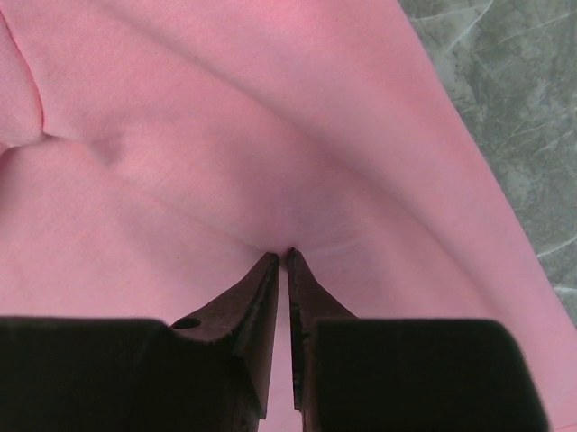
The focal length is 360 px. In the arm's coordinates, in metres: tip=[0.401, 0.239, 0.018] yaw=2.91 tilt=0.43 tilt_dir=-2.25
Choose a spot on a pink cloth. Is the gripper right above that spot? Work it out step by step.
Pink cloth: pixel (193, 137)
Spot straight below the gripper: (282, 257)
Error right in the picture ≈ -0.028 m
Error up in the picture ≈ 0.054 m
Picture right, in the arm's axes = (cos(yaw), sin(yaw)) = (cos(2.91), sin(2.91)) = (-0.973, 0.230)
Picture up, in the arm's axes = (-sin(yaw), cos(yaw)) = (-0.230, -0.973)
Move = error right × picture right + error up × picture up = -0.028 × (-0.973, 0.230) + 0.054 × (-0.230, -0.973) = (0.015, -0.059) m
New position = tip + move = (0.401, 0.239) + (0.015, -0.059) = (0.416, 0.180) m
Distance to move = √(0.015² + (-0.059)²) = 0.061 m
Lined up (within 0.02 m)? 0.061 ≥ 0.02, so no
